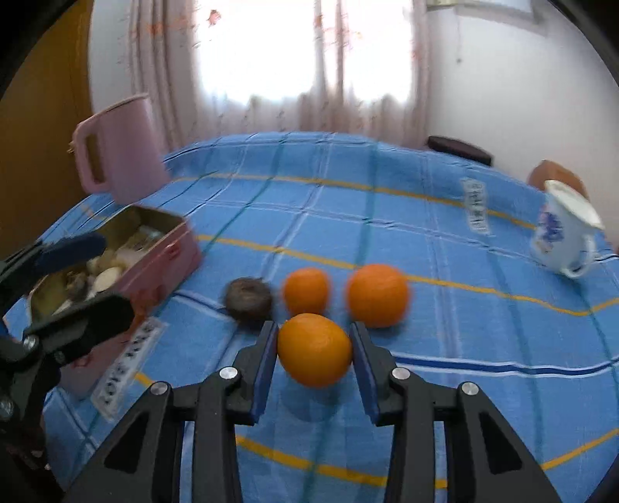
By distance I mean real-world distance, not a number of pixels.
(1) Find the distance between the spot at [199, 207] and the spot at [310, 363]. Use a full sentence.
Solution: The vector from the spot at [199, 207] to the spot at [310, 363] has a length of 29 cm.
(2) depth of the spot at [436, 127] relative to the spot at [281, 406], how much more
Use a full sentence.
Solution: Along the optical axis, the spot at [436, 127] is offset behind the spot at [281, 406] by 174 cm.
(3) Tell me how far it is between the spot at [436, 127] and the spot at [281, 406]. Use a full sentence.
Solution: The straight-line distance between the spot at [436, 127] and the spot at [281, 406] is 263 cm.
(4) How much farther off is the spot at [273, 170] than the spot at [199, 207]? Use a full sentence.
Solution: The spot at [273, 170] sits deeper in the scene than the spot at [199, 207], by 5 cm.
